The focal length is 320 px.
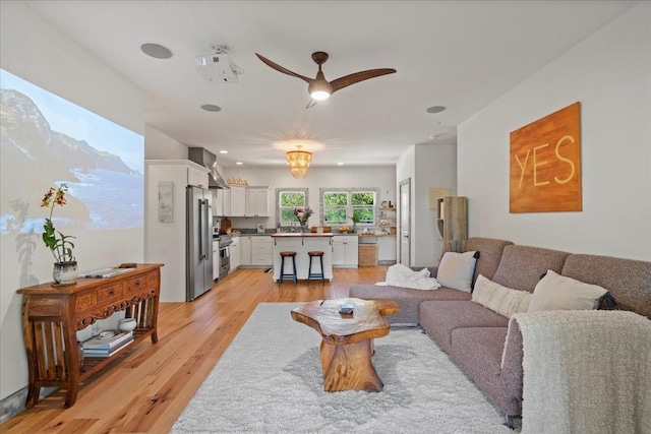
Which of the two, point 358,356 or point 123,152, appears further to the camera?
point 123,152

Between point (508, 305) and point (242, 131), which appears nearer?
point (508, 305)

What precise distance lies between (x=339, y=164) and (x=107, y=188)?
6.13 metres

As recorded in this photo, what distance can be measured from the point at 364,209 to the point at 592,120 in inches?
262

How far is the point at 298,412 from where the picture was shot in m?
2.08

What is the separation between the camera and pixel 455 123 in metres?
4.96

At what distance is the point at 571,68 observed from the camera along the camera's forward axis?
2.72 meters

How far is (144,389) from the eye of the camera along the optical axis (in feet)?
8.04

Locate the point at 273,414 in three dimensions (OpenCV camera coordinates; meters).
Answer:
(-0.34, 1.29, 2.06)

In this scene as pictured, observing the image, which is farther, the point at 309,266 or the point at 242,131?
the point at 309,266

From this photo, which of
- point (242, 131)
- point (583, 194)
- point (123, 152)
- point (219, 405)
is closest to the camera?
point (219, 405)

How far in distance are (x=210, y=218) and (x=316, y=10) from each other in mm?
4377

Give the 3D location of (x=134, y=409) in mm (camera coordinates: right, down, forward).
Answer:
(-1324, 1335, 2195)

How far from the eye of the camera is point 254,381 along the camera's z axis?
248 cm

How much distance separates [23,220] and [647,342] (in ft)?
12.9

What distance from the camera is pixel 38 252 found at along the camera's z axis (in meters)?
2.35

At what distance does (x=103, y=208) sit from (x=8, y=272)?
3.33ft

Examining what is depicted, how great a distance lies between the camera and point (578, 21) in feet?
7.74

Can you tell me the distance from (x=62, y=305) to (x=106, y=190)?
4.26ft

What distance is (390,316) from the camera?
3477mm

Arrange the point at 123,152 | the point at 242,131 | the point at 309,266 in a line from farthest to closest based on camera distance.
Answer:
1. the point at 309,266
2. the point at 242,131
3. the point at 123,152

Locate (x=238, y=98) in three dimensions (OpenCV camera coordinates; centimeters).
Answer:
(-107, -146, 388)

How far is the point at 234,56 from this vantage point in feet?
9.49
